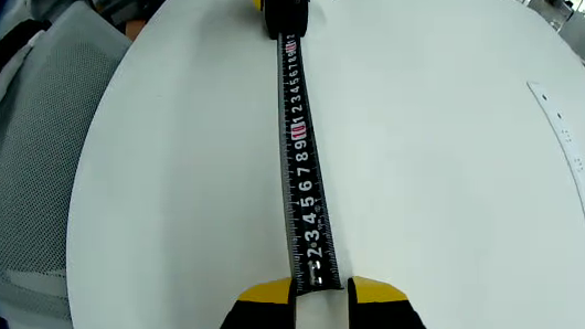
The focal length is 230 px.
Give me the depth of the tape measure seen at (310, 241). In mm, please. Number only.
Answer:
125
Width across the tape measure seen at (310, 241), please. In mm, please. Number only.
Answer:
24
